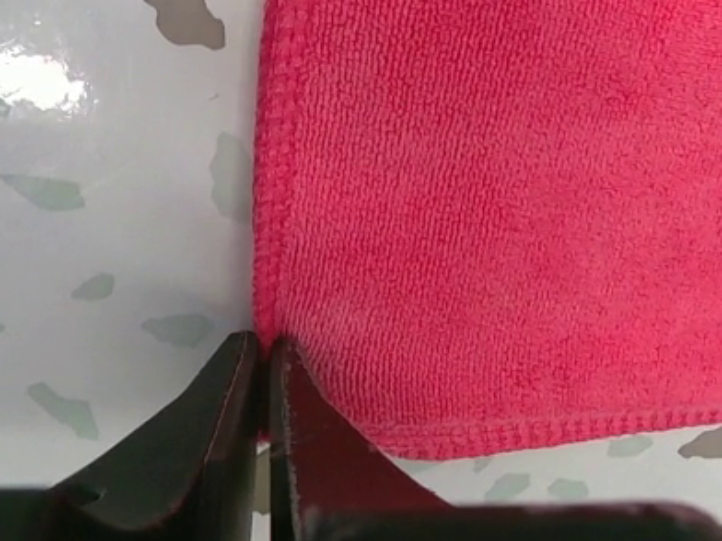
1. Say how far the spot at pixel x=306, y=506 is from the spot at pixel x=431, y=83. Measure in cm.
roughly 8.6 centimeters
2. Looking at this photo, would you say the spot at pixel x=133, y=407 is nearer to the camera than the spot at pixel x=547, y=4? Return a boolean.
false
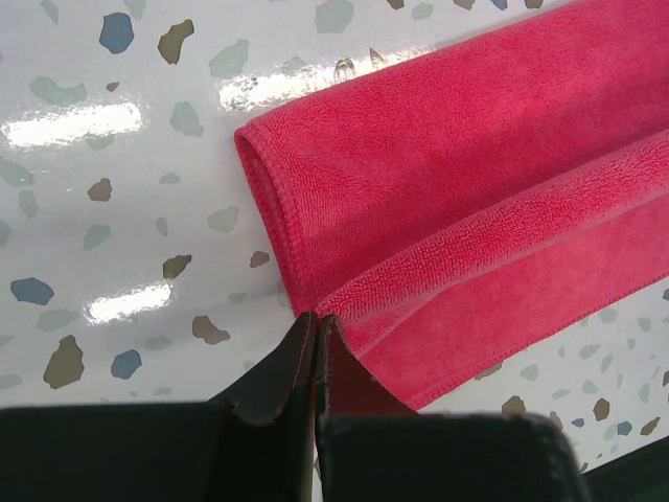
3. Say how far the spot at pixel x=439, y=269 is from the spot at pixel x=38, y=44. Measure in cm.
roughly 17.6 centimeters
4. Looking at this photo, would you say the spot at pixel x=303, y=100 is nearer to the camera than the spot at pixel x=439, y=269? Return a boolean.
false
